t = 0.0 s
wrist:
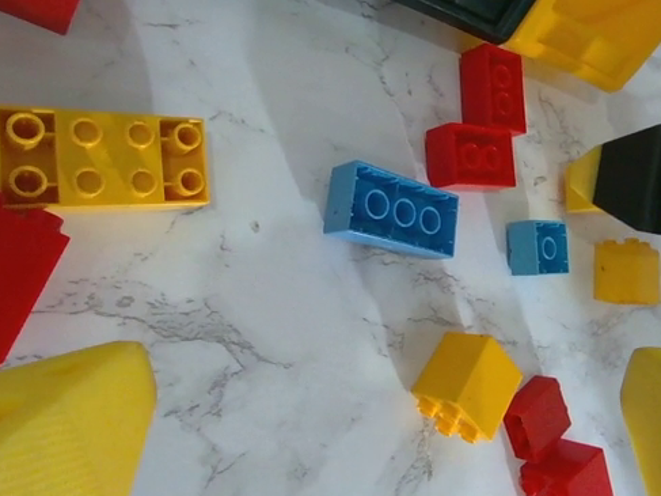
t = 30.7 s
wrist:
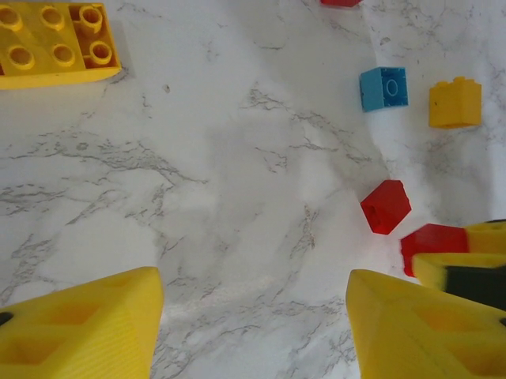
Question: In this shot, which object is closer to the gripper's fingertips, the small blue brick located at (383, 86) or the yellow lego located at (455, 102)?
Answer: the small blue brick

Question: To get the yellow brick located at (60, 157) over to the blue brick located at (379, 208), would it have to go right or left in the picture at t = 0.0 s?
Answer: right

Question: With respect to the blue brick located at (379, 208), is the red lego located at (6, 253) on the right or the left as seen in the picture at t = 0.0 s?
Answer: left

